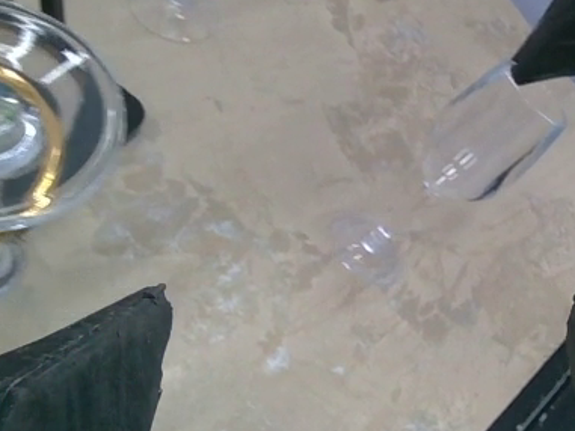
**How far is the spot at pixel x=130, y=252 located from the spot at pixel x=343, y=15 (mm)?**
Roughly 337 mm.

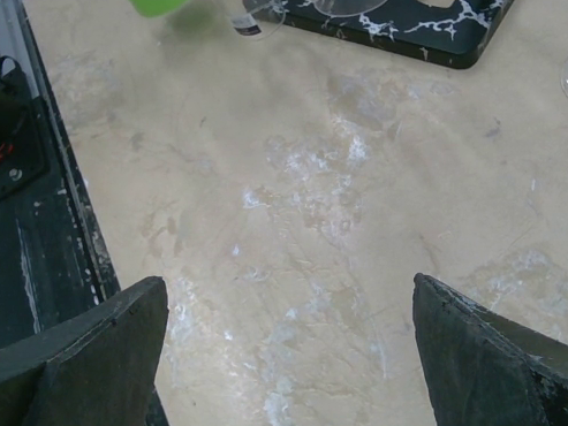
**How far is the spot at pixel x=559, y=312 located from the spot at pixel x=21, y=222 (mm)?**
Roughly 510 mm.

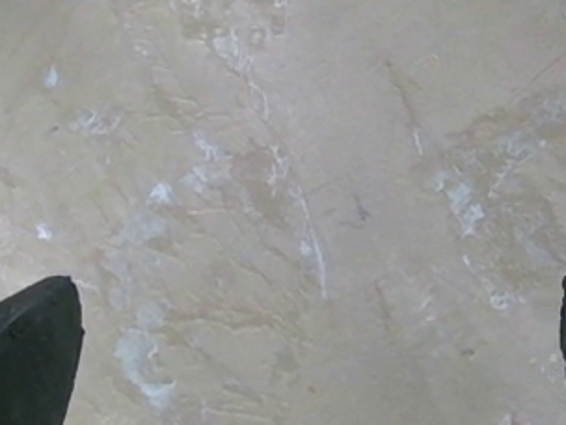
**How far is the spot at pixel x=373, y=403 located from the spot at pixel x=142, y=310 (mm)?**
Roughly 103 mm.

